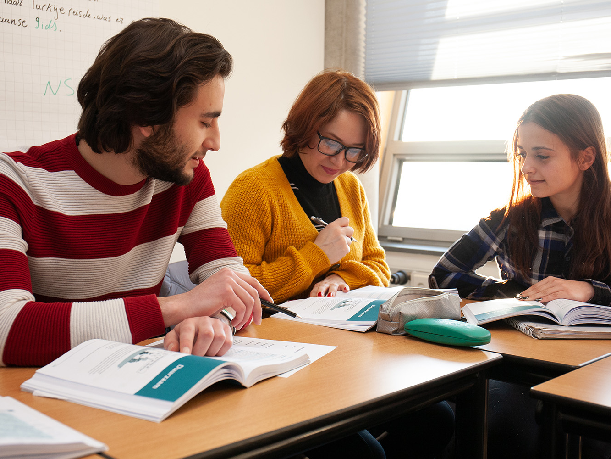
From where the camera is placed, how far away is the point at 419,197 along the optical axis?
3192 millimetres

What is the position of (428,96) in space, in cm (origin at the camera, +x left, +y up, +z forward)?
(-75, 81, 318)

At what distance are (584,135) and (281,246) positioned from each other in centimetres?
102

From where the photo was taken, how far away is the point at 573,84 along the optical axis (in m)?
2.69

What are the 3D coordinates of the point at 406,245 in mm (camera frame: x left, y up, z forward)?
(-595, -93, 3050)

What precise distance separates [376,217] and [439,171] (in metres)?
0.54

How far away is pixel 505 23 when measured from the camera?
2.54 metres

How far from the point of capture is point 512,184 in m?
1.77

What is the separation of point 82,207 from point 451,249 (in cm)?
118

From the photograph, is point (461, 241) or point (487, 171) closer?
point (461, 241)

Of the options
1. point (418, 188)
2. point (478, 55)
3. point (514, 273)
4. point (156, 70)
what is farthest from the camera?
point (418, 188)

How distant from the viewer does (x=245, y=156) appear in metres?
2.67

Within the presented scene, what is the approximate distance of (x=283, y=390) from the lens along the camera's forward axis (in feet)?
2.59

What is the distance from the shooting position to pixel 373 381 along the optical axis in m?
0.84

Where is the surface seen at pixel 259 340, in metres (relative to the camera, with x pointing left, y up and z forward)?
(0.09, -0.23, 1.07)

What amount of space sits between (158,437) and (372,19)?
2.77 meters

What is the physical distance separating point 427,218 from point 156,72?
2.29 meters

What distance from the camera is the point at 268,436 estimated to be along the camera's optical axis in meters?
0.64

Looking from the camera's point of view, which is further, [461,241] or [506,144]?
[506,144]

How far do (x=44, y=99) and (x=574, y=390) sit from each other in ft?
6.28

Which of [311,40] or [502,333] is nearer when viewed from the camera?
[502,333]

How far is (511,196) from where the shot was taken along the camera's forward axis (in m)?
1.77

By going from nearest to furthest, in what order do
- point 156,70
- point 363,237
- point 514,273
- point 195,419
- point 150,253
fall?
point 195,419
point 156,70
point 150,253
point 514,273
point 363,237
